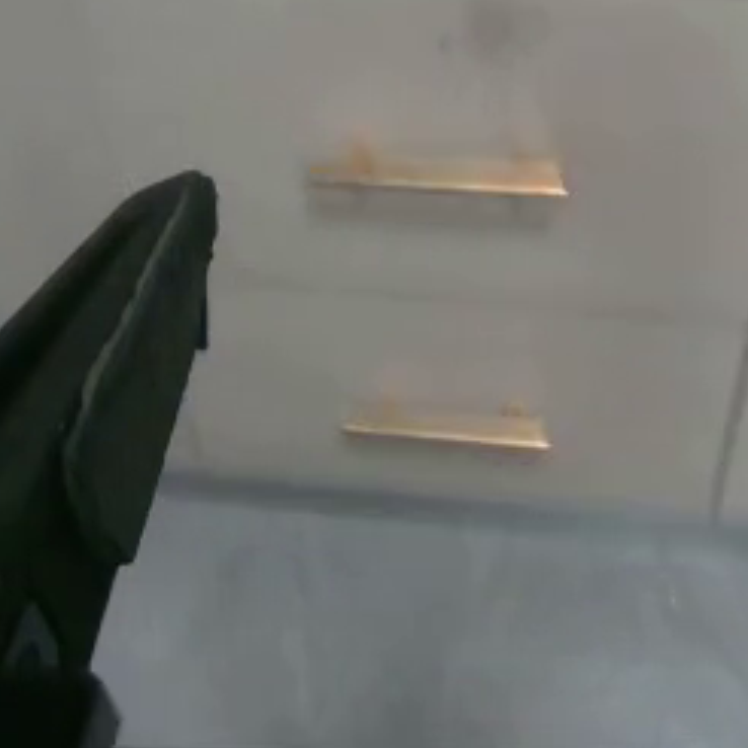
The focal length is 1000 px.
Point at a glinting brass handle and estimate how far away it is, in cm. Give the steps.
Location: (524, 177)
Edge pixels: (308, 167), (563, 180)
Span in pixels = sqrt((563 - 308)^2 + (180 - 167)^2) = 255 px
Physical span: about 15.2 cm
Distance = focal length * physical span / span in pixels = 1000 * 15.2 / 255 = 59.6 cm
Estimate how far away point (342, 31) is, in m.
0.54
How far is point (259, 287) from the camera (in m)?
0.67
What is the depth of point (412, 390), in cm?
73.0
